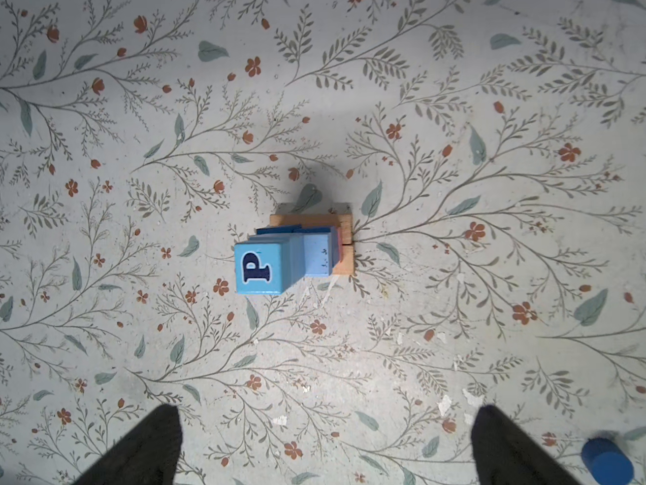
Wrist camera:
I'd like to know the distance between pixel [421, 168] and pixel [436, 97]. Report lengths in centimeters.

They're about 5.6 cm apart.

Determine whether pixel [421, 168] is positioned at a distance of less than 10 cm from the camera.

no

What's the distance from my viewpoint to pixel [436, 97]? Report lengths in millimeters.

The camera is 277 mm from pixel [436, 97].

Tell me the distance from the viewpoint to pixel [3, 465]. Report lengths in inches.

It's roughly 16.8 in from the lens.

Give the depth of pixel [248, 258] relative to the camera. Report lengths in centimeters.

That's 19.4 cm.

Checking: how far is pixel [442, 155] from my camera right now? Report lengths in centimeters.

28.0 cm or so.

